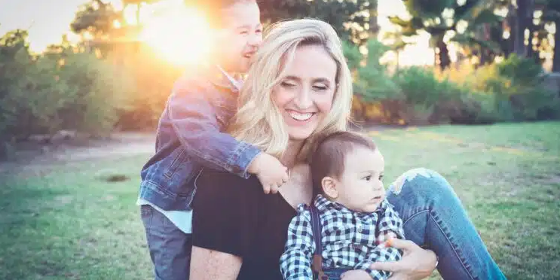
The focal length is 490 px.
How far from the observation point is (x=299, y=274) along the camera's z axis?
1716 mm

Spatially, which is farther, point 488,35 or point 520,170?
point 488,35

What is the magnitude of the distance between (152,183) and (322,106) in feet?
2.69

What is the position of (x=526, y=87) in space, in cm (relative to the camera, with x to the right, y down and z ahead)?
(873, -186, 1751)

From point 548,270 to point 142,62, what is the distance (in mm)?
11579

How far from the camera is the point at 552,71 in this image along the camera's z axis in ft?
93.9

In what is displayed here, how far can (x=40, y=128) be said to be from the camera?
10.6 metres

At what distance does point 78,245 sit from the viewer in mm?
4701

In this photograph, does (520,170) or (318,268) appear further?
(520,170)

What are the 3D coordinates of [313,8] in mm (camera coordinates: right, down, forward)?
(1326, -5257, 19774)

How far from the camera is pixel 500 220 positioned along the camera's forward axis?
514 cm

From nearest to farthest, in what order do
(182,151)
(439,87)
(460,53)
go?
(182,151), (439,87), (460,53)

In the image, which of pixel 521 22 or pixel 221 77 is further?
pixel 521 22

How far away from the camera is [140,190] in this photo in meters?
2.24

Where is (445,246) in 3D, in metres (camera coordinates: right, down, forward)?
(0.71, 0.46, 2.13)

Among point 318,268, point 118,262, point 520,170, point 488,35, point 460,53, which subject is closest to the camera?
point 318,268

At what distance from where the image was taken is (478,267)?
6.97 ft

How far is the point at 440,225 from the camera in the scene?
2.12 meters

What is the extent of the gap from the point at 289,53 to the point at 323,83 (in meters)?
0.19

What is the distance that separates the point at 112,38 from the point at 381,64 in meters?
20.2

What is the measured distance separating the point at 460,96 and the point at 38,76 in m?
12.5

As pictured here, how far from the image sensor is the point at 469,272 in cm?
213

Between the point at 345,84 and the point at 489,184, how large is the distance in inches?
218
